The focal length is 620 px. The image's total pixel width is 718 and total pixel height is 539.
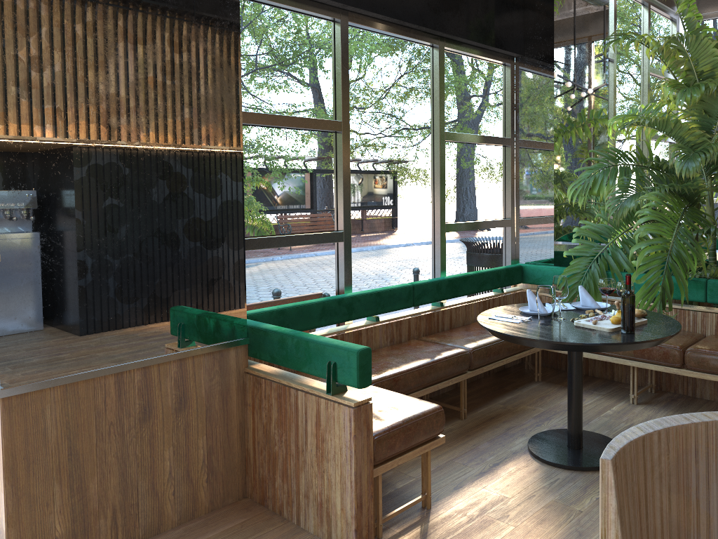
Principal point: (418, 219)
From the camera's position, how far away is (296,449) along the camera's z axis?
108 inches

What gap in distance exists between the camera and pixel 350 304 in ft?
12.6

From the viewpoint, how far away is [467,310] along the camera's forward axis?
4.75m

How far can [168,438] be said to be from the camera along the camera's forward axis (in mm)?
2733

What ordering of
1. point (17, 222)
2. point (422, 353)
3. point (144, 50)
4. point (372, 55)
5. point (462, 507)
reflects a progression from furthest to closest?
point (372, 55) → point (422, 353) → point (462, 507) → point (144, 50) → point (17, 222)

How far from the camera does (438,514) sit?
2.85 meters

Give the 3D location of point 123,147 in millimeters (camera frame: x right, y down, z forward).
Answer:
(-1215, -295, 2559)

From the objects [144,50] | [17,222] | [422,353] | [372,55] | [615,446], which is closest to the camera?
[615,446]

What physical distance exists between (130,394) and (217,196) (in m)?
0.92

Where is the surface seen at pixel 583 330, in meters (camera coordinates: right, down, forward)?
(0.85, 0.57, 3.21)

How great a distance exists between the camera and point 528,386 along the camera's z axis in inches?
185

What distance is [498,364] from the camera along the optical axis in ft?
13.8

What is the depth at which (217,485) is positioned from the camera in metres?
2.91

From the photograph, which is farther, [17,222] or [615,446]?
[17,222]

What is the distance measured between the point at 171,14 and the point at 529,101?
3315 millimetres

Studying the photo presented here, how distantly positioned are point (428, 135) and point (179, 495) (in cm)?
288

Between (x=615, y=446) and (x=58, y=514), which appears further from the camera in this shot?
(x=58, y=514)

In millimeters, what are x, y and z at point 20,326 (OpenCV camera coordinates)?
(-1467, 395, 2297)

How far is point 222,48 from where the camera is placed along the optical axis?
9.46 ft

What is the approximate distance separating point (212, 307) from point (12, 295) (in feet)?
2.67

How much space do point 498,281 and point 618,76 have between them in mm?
3394

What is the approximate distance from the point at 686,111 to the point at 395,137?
2.47 metres

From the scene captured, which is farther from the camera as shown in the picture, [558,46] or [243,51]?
[558,46]
